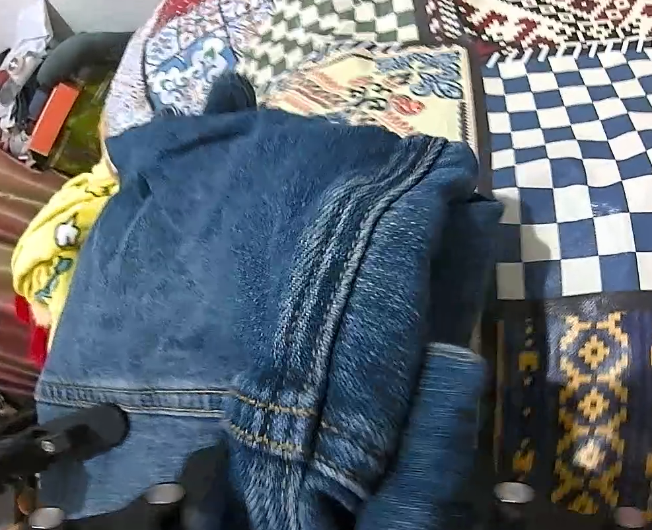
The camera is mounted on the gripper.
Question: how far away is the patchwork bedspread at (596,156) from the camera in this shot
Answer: I'd estimate 5.1 in.

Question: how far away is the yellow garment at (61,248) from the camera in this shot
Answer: I'd estimate 18.7 in.

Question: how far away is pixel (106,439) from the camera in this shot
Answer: I'd estimate 4.8 in.

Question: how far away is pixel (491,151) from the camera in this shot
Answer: I'd estimate 6.3 in.

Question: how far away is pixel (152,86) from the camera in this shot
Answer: I'd estimate 17.8 in.

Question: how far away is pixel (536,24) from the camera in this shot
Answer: I'd estimate 7.1 in.

